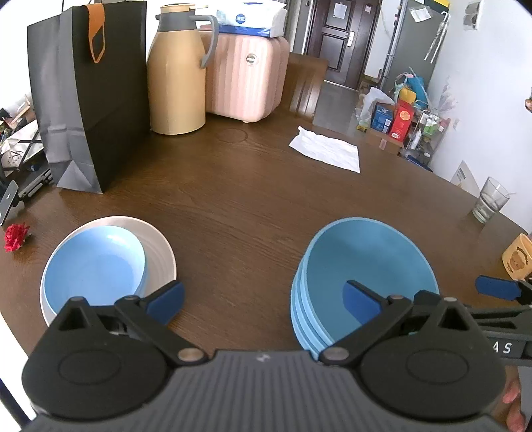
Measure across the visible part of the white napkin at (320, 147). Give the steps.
Actual size ≈ 17.1 cm
Edges: (293, 138), (359, 160)
Size in pixels = √((359 - 293)² + (160 - 138)²) = 70 px
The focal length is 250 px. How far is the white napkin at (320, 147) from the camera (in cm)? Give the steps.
Depth = focal length × actual size / size in pixels = 250 × 17.1 / 70 = 61.1 cm
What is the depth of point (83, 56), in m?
0.224
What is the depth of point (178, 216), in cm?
37.7
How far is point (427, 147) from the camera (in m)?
1.771
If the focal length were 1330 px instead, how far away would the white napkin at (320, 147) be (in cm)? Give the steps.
Depth = focal length × actual size / size in pixels = 1330 × 17.1 / 70 = 324.9 cm
